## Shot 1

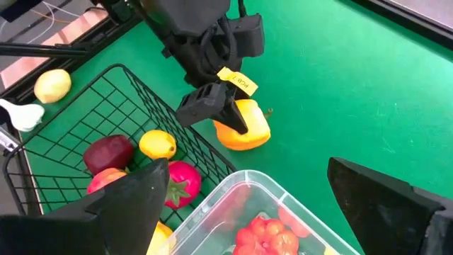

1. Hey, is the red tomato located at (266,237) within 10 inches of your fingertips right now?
Yes.
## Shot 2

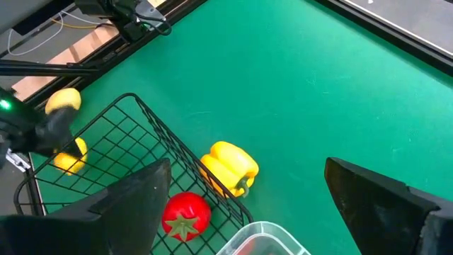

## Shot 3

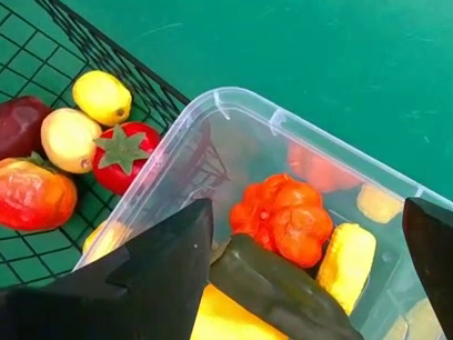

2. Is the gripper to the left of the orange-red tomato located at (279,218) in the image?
No.
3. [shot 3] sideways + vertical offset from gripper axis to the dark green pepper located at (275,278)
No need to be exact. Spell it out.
Left: one inch, then down: four inches.
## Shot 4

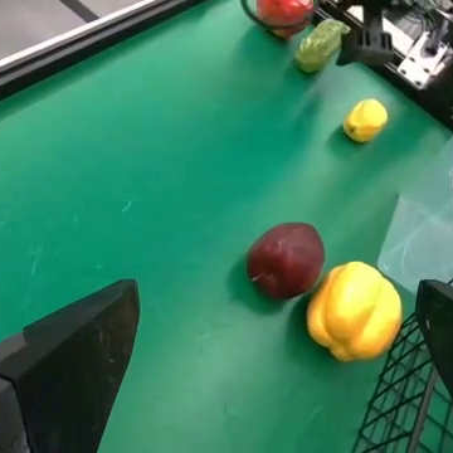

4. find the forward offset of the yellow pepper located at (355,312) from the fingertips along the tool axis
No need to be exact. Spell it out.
Eight inches.
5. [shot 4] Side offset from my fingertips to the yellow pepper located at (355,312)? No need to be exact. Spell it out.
Right: three inches.
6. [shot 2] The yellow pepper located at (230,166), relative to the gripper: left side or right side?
Left.
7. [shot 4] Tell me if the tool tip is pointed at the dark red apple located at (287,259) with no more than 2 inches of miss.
No.
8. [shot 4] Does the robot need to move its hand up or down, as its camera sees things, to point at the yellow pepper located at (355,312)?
Down.
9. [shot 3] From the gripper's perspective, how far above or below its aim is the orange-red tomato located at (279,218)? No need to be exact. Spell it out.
Down: three inches.
